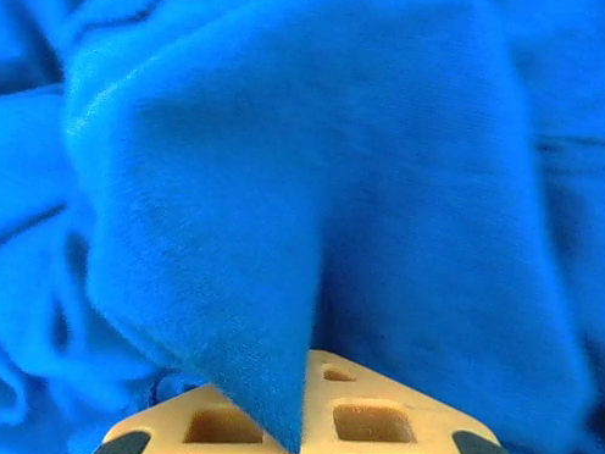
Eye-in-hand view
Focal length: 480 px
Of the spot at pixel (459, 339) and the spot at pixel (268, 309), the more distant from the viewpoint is the spot at pixel (459, 339).
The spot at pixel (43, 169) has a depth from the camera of 4.2 inches.
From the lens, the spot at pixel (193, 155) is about 2.7 inches away.
